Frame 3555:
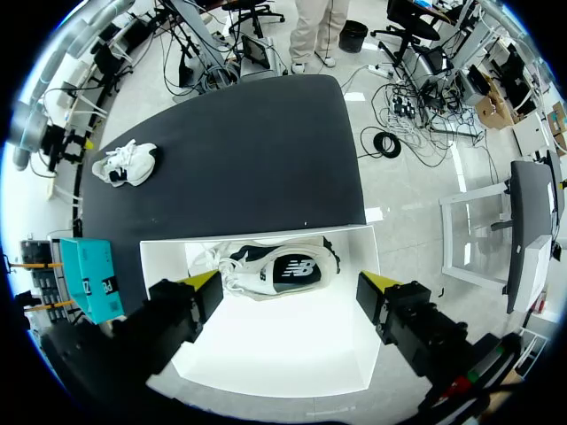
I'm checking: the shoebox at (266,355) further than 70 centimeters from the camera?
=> nope
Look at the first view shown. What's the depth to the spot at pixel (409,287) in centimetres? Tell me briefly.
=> The depth of the spot at pixel (409,287) is 7.3 centimeters.
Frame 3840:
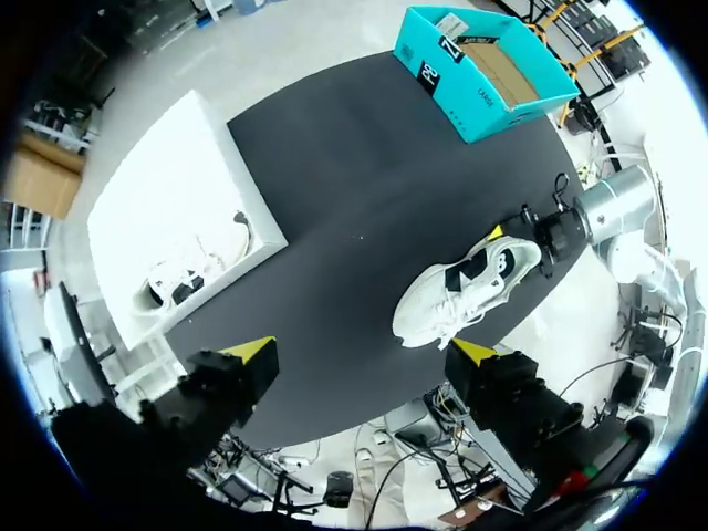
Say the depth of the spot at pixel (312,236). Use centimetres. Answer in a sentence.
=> The photo places the spot at pixel (312,236) at a depth of 39.5 centimeters.
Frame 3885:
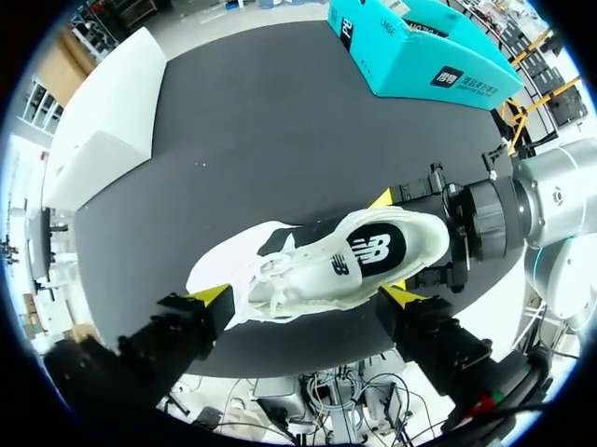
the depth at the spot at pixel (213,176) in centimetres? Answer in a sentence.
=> The spot at pixel (213,176) appears at a camera distance of 25.7 centimeters.
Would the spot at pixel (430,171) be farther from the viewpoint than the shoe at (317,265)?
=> yep
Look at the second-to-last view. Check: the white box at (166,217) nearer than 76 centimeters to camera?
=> yep
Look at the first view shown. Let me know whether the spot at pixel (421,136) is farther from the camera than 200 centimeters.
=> nope
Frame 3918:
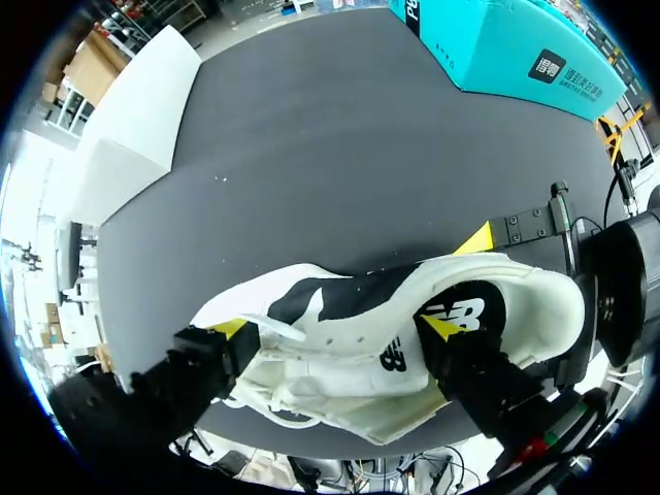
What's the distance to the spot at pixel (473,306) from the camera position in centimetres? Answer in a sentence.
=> From the lens, the spot at pixel (473,306) is about 12.3 centimeters away.
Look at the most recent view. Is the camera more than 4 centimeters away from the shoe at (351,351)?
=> yep
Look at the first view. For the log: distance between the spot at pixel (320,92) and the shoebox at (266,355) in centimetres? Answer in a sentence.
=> A string stretched from the spot at pixel (320,92) to the shoebox at (266,355) would measure 64.7 centimeters.
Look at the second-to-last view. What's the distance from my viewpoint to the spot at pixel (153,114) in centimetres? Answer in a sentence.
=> The distance between the lens and the spot at pixel (153,114) is 25.6 centimeters.
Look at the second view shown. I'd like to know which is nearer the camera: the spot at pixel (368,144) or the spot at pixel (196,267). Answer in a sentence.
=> Measured from the camera, the closer of the spot at pixel (368,144) and the spot at pixel (196,267) is the spot at pixel (196,267).
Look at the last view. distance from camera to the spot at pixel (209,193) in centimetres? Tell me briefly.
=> The depth of the spot at pixel (209,193) is 21.8 centimeters.
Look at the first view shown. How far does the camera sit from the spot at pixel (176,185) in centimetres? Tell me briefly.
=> The depth of the spot at pixel (176,185) is 40.3 centimeters.
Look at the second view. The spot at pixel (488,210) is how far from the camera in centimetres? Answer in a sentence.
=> Judging by eye, the spot at pixel (488,210) is 41.9 centimeters from the camera.
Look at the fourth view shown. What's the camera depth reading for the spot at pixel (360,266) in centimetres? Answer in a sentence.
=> Looking through the camera, the spot at pixel (360,266) is about 18.1 centimeters away.
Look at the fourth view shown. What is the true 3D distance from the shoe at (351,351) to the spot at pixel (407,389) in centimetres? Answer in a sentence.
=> The segment joining the shoe at (351,351) and the spot at pixel (407,389) has a length of 4.0 centimeters.
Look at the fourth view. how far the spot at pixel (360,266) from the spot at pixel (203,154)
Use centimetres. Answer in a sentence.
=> The Euclidean distance from the spot at pixel (360,266) to the spot at pixel (203,154) measures 24.2 centimeters.
